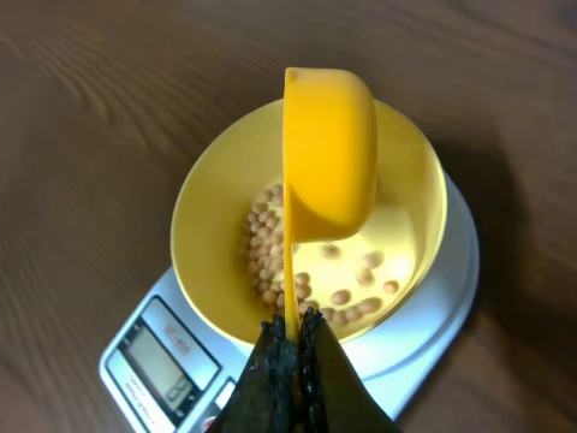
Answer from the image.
Would the bowl located at (x=209, y=241) be farther from the viewpoint than the spot at (x=190, y=42)? Write 1 for yes and 0 for no.
=> 0
Would the spot at (x=66, y=328) be farther from the viewpoint than the spot at (x=201, y=236)? Write 1 for yes and 0 for no.
=> 1
Would the spot at (x=531, y=307) be farther from the viewpoint than the spot at (x=3, y=267)? Write 1 for yes and 0 for no.
=> 0
Would the spot at (x=316, y=398) be farther from the viewpoint than the spot at (x=385, y=153)? Write 1 for yes and 0 for no.
=> 0
How far would I have to move to get from the bowl located at (x=209, y=241) to the spot at (x=385, y=153) in a straight line, in metres?
=> Around 0.094 m.
